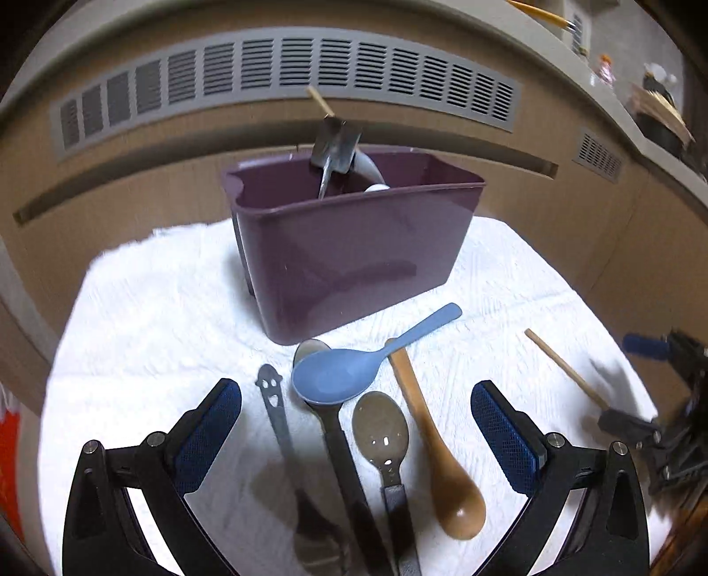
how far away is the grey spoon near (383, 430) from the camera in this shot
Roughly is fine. 146 mm
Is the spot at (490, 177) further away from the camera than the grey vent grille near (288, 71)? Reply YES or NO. YES
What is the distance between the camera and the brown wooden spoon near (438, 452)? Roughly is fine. 135 mm
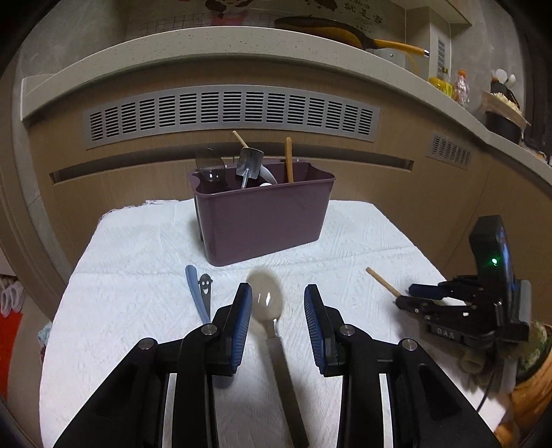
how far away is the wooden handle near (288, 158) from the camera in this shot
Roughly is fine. 302 mm
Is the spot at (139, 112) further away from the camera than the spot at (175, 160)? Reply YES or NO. NO
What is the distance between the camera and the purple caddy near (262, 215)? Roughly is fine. 249 mm
